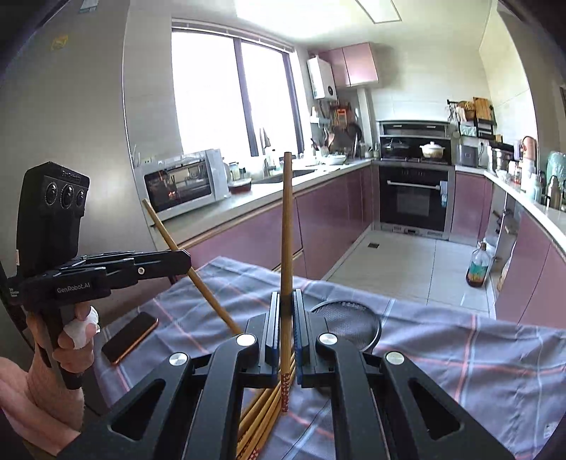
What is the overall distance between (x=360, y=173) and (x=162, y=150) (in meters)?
1.660

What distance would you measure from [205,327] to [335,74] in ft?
9.503

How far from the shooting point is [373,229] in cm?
235.8

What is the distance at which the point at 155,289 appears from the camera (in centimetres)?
54.4

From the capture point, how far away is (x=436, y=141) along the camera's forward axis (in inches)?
69.22

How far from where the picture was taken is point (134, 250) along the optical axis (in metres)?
0.478

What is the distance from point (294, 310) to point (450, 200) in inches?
90.68

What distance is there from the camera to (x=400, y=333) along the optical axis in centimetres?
28.3

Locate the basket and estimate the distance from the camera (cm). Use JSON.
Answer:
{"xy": [354, 318], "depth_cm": 26.5}

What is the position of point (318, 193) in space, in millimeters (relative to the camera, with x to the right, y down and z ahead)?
(213, -324, 1324)

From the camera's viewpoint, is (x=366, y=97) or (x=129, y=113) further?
(x=366, y=97)

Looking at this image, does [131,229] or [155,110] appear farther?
[155,110]

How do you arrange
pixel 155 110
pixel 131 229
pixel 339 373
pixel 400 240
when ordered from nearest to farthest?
pixel 339 373 < pixel 131 229 < pixel 155 110 < pixel 400 240

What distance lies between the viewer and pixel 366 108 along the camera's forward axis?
2.188 m

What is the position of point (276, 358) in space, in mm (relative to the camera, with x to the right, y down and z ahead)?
(-3, 44, 76)

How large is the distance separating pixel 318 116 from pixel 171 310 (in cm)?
235.8

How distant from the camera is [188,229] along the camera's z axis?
0.699 metres

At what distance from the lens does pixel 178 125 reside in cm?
107.7
